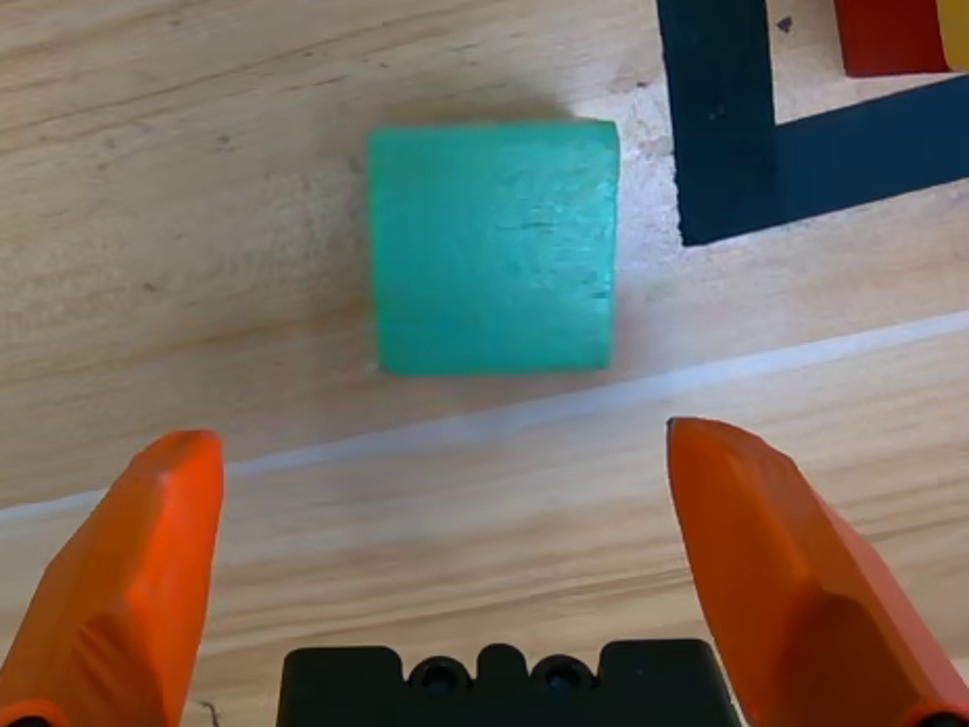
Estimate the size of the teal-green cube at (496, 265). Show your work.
Physical span ~ 4.0 cm
Edges: (493, 126), (500, 373)
Span in the image = sqrt((500 - 493)**2 + (373 - 126)**2) = 247 px
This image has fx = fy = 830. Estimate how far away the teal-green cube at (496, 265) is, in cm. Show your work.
Depth = focal length * physical span / span in the image = 830 * 4.0 / 247 = 13.4 cm
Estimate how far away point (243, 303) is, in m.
0.180
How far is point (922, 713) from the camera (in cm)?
8.0
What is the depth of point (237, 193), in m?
0.172
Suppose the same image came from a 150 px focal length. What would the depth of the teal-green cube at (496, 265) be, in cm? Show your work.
Depth = focal length * physical span / span in the image = 150 * 4.0 / 247 = 2.4 cm
